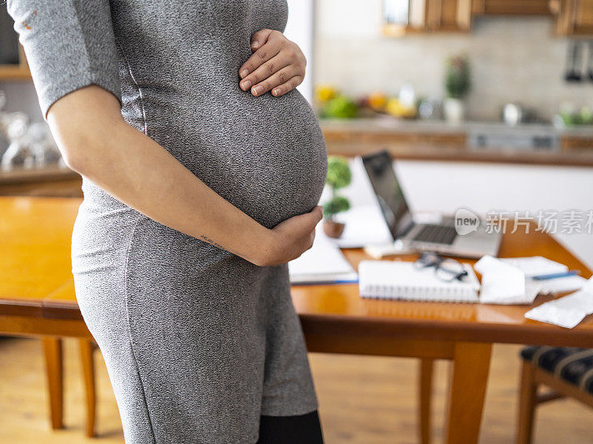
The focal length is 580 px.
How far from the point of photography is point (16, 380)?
90.2 inches

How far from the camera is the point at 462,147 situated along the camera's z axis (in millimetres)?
2900

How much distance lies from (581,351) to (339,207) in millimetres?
745

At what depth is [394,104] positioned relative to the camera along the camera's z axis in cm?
507

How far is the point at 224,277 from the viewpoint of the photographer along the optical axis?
76 cm

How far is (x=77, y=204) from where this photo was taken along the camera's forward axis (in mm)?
1909

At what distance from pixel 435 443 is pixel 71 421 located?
1260 millimetres

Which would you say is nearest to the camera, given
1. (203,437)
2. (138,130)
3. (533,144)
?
(138,130)

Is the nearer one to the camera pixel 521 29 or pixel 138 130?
pixel 138 130

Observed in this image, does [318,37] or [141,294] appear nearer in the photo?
[141,294]

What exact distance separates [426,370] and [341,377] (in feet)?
1.92

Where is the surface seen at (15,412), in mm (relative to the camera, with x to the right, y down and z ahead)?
(-1006, 684, 2082)

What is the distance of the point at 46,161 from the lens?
297 cm

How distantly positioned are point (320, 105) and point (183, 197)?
16.1ft

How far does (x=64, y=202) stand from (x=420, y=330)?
134 centimetres

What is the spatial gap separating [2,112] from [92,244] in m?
2.59

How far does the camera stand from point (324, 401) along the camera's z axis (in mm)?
2133

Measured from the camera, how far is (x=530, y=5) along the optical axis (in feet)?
15.7

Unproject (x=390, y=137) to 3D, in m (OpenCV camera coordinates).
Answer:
(0.78, -0.70, 4.76)

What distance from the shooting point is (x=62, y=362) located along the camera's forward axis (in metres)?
1.94

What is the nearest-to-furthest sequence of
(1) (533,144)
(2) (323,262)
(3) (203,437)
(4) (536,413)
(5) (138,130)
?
(5) (138,130), (3) (203,437), (2) (323,262), (4) (536,413), (1) (533,144)

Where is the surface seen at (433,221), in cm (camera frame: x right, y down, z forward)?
(43, 0, 180)
